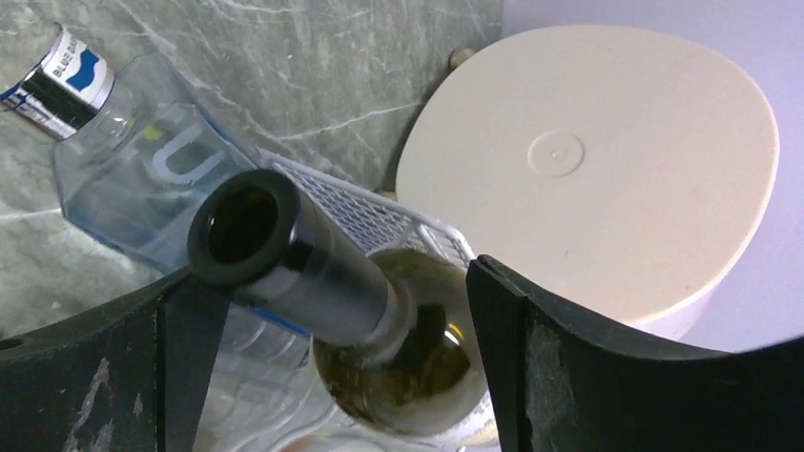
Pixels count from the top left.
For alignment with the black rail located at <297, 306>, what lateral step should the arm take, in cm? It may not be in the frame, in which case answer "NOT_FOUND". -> NOT_FOUND
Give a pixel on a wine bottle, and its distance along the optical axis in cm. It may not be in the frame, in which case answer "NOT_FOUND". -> <304, 263>, 9.7 cm
